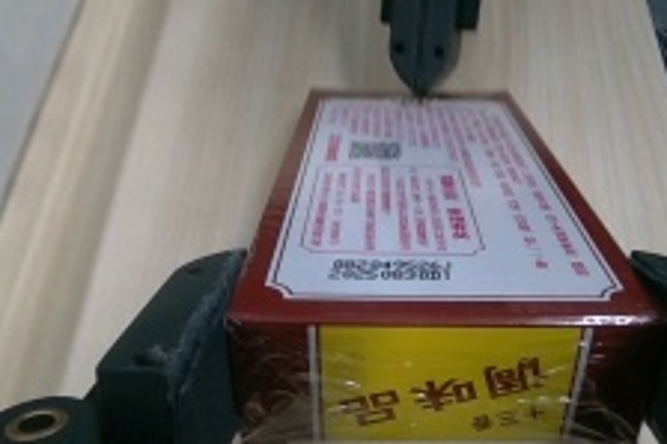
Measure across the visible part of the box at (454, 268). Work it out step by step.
Actual size ≈ 5.3 cm
Opposite edges: (246, 267), (630, 270)
Size in pixels = √((630 - 246)² + (270 - 267)²) = 384 px
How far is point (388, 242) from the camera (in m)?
0.094
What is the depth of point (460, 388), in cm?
8.3
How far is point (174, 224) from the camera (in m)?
0.187
